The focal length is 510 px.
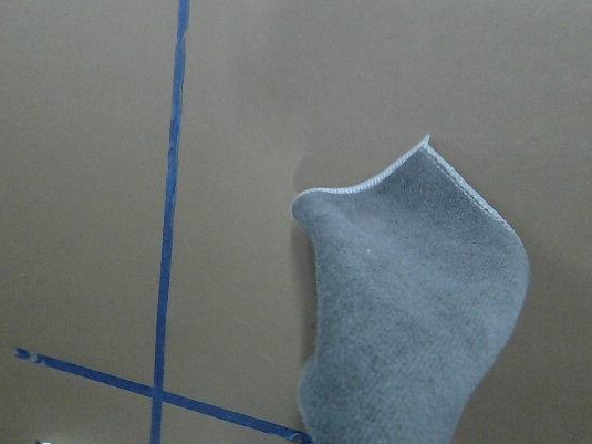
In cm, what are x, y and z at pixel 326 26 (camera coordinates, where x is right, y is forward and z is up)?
(2.3, 38.0, 14.7)

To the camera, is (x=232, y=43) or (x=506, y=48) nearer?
(x=506, y=48)

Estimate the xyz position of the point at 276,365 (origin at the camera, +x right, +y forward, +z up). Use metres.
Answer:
(-0.017, 0.438, -0.122)

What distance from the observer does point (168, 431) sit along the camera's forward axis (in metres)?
0.49

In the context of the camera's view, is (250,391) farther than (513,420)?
Yes

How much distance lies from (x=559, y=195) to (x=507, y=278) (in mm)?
67

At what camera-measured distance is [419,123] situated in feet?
1.20

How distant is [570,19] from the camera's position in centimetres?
32.4

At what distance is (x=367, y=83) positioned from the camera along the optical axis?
1.231 feet

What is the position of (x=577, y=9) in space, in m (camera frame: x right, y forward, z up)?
(0.179, 0.321, 0.135)

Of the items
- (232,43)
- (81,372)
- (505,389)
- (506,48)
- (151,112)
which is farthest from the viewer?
(81,372)

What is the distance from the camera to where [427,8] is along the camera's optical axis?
13.89 inches

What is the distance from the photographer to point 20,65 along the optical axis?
0.49m

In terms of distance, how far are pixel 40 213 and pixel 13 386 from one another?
0.655 ft

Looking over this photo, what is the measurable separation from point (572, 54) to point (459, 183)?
4.22 inches

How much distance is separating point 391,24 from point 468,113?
8.4 cm

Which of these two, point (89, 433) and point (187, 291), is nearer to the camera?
point (187, 291)

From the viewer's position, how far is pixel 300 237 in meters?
0.41

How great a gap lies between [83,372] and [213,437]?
0.497ft

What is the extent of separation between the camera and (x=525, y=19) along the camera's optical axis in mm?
333

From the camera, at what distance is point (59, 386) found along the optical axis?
20.95 inches

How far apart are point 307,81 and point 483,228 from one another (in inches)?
6.67

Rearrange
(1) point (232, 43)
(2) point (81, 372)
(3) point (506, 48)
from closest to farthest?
1. (3) point (506, 48)
2. (1) point (232, 43)
3. (2) point (81, 372)
